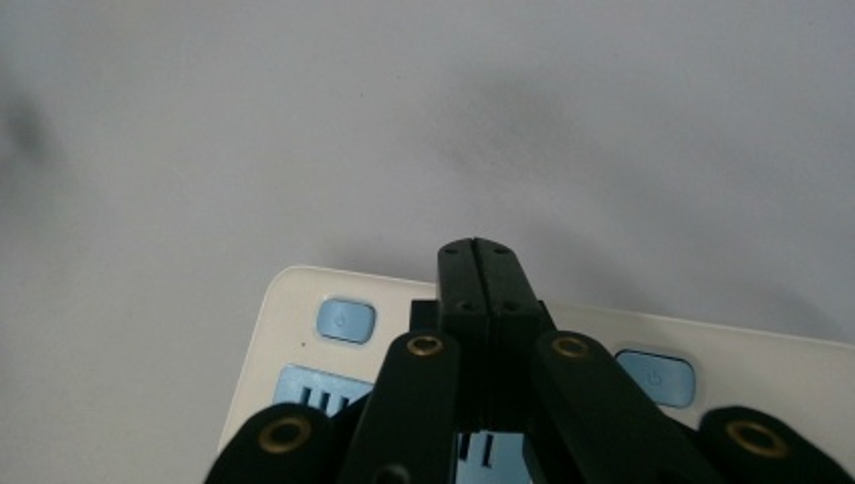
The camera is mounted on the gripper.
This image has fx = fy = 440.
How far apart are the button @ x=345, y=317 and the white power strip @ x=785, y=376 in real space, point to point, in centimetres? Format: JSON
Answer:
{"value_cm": 11.1}
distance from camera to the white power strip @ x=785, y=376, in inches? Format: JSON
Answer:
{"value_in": 3.8}
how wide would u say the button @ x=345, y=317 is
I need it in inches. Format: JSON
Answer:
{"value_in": 0.5}
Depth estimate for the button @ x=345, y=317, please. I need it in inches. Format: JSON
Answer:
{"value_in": 5.2}
